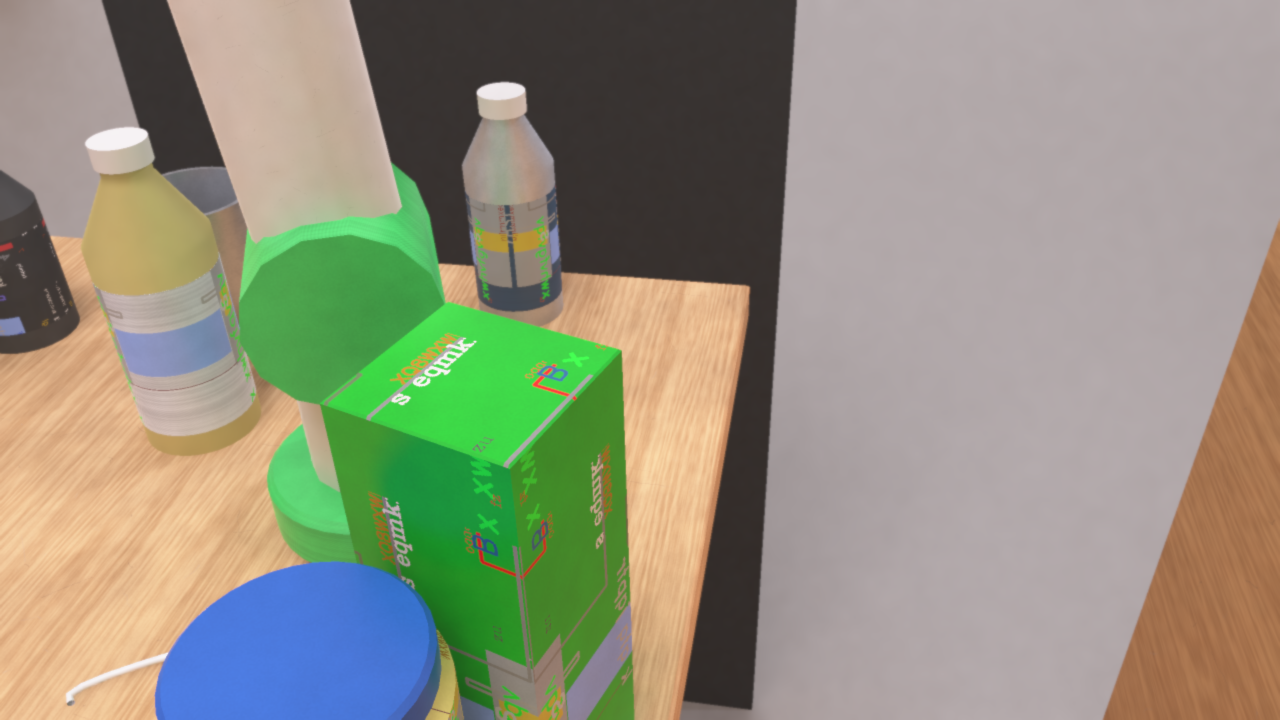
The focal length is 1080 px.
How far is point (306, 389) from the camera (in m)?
0.489
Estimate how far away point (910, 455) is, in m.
1.980
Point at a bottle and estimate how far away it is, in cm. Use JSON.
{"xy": [166, 302], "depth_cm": 57.7}
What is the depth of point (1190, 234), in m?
2.659
